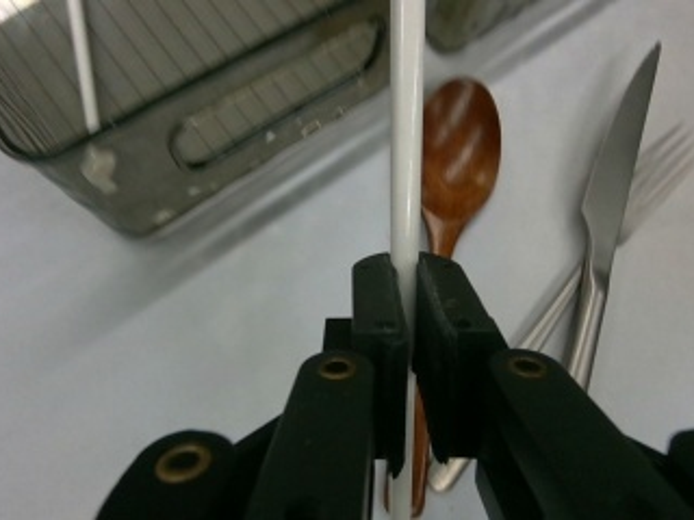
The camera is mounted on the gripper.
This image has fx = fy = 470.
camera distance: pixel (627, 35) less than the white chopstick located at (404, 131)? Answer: No
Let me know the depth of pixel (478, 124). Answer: 20.1 cm
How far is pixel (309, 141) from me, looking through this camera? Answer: 21.0 cm
